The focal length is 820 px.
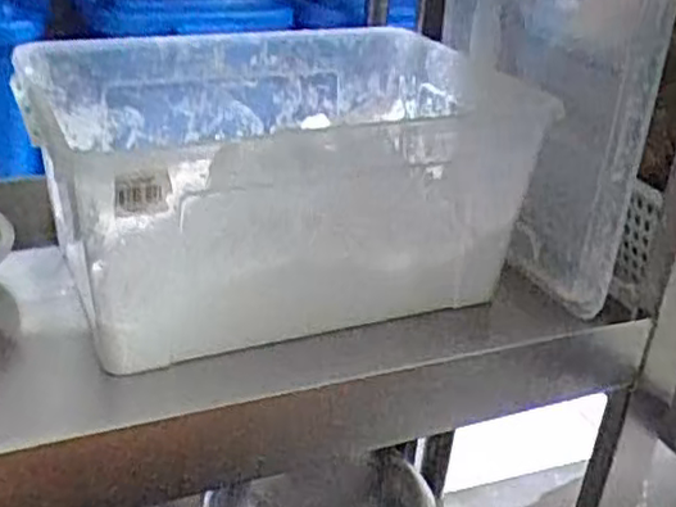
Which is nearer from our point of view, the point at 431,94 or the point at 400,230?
the point at 400,230

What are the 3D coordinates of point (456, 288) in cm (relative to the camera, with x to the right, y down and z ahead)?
(8.1, 2.4, 56.6)

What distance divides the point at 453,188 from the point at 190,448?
24.1 centimetres

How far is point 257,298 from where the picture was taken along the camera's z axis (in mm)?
491

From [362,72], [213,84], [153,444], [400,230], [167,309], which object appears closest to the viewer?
[153,444]

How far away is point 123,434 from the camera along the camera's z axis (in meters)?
0.364

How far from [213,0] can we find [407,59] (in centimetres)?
58.7

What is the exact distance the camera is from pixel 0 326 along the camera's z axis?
545 mm

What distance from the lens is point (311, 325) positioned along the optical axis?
20.46 inches

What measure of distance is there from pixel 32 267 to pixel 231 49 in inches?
8.64

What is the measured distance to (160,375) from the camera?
48.6cm

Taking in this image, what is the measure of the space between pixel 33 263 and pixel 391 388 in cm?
30.5

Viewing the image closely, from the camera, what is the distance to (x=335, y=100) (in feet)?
2.250

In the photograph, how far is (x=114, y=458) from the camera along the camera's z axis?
0.367 m

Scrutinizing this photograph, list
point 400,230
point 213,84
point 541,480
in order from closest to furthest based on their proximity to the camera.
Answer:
point 400,230 < point 213,84 < point 541,480

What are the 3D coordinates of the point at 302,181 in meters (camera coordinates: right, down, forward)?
(-0.020, -0.041, 0.466)

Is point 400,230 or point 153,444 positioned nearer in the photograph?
point 153,444

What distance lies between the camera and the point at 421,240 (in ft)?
1.763

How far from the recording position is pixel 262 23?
4.189 ft

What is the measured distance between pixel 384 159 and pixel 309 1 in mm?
957

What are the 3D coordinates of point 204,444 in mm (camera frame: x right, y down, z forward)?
(-63, 91, 386)

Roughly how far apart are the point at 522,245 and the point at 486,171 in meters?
0.096
